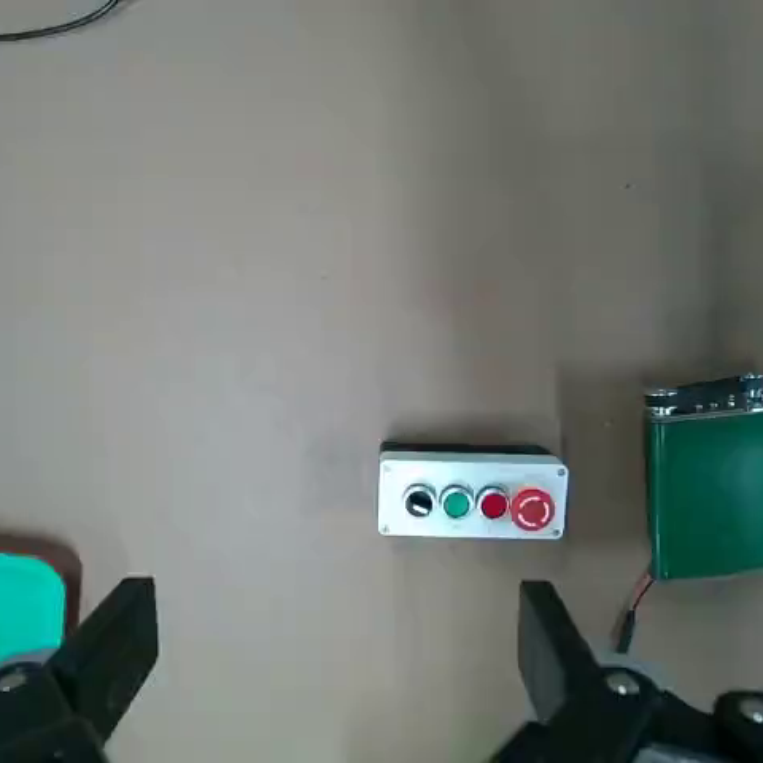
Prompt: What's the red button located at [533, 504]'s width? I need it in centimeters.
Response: Around 4 cm across.

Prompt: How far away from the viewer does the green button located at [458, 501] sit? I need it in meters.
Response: Around 0.55 m.

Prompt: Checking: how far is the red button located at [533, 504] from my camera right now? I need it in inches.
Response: The depth is 21 in.

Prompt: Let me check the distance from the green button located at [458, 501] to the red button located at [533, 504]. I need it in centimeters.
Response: Around 6 cm.

